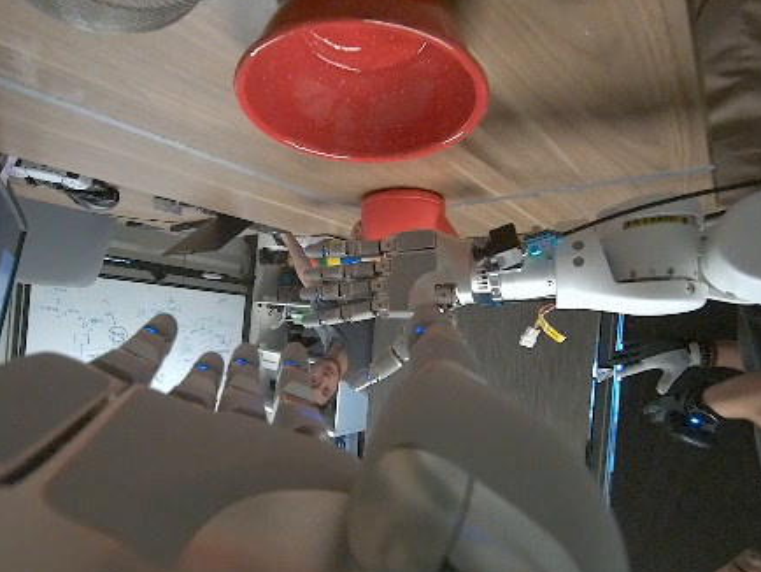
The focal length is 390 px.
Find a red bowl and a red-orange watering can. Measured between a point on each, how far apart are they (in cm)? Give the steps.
Red bowl: at (360, 81), depth ≈ 30.2 cm
Red-orange watering can: at (405, 214), depth ≈ 57.2 cm
Difference in the image plane ≈ 9.6 cm
Depth difference = 57.2 - 30.2 = 27.0 cm
Straight-line distance = √(difference in the image plane² + depth difference²) = √(9.6² + 27.0²) = 28.7 cm
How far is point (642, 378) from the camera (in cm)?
160.1
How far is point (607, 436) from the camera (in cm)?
162.0
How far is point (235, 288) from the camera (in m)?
2.58
